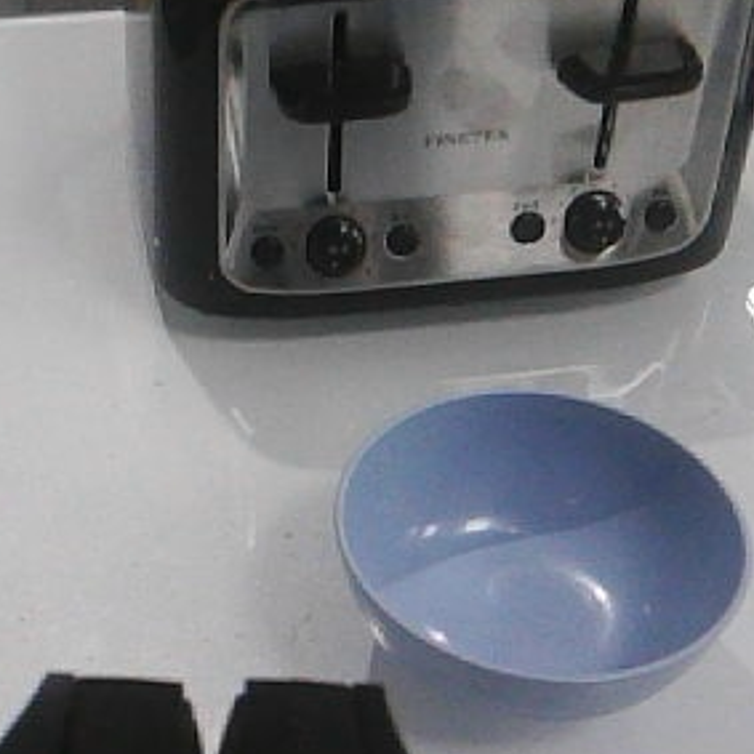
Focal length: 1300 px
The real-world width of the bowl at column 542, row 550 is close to 13.2 centimetres.
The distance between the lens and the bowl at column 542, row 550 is 49.2 centimetres.
